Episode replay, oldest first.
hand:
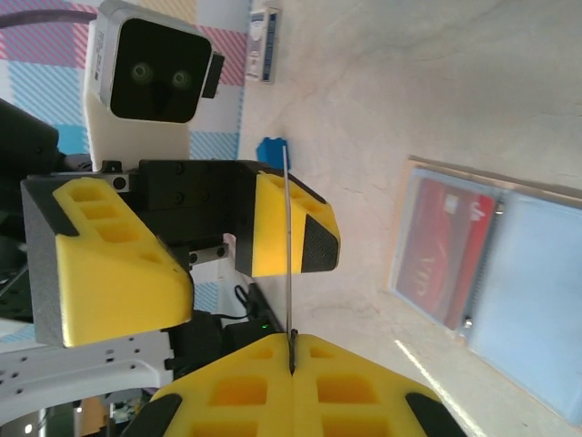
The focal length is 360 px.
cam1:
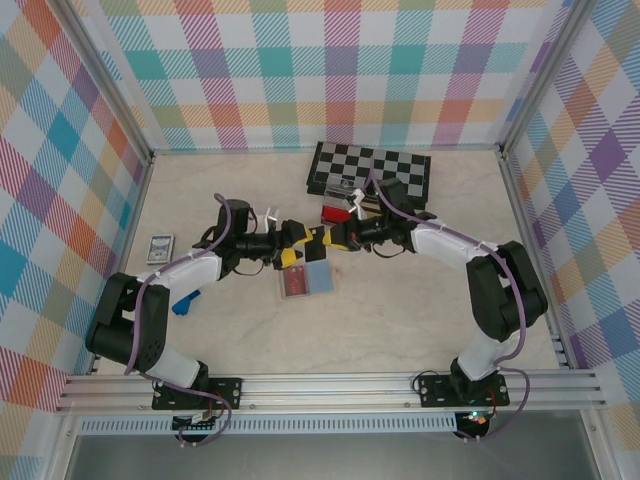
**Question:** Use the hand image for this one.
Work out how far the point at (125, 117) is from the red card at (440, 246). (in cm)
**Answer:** About 19.3 cm

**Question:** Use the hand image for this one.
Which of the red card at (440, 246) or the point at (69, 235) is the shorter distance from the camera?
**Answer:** The point at (69, 235)

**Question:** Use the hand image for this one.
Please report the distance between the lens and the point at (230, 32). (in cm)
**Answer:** About 60.6 cm

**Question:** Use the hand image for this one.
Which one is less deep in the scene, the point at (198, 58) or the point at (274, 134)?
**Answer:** The point at (198, 58)

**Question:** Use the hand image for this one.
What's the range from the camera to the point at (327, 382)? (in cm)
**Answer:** About 7.0 cm

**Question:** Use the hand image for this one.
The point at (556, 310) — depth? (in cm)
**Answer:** About 17.0 cm

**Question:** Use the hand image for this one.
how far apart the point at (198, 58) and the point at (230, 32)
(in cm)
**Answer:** About 51.4 cm

